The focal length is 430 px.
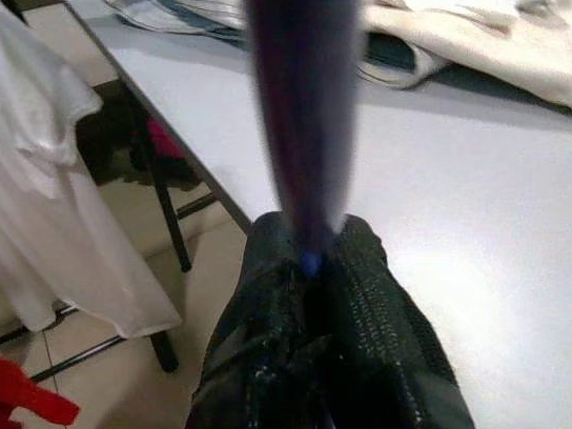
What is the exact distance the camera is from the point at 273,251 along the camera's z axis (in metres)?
0.074

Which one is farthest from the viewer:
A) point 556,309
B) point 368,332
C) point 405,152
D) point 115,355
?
point 115,355

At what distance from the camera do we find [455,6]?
0.284 m

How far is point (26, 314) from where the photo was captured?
3.002 ft

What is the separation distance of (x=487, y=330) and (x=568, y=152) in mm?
137

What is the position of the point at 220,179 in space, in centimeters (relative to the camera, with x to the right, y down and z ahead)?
(-3.8, -2.0, 24.6)

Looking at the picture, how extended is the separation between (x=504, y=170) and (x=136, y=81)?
268 mm

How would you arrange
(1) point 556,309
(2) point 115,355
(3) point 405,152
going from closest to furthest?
(1) point 556,309
(3) point 405,152
(2) point 115,355

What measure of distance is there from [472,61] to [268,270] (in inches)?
9.33

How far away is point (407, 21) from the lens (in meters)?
0.255

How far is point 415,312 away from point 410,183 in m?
0.168

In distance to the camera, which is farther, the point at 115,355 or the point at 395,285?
the point at 115,355

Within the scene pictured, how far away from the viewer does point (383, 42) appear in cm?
27.7

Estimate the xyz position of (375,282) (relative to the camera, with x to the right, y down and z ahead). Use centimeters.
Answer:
(1.4, 1.1, 6.7)

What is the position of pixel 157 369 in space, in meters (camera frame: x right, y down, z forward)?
(-0.275, 0.331, 0.908)

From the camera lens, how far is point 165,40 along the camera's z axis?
1.265 ft

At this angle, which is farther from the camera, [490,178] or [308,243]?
[490,178]

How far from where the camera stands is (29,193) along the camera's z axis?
24.65 inches

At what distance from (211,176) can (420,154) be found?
0.397ft

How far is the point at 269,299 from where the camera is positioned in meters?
0.064

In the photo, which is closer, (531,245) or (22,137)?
(531,245)

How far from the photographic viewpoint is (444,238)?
0.196 meters
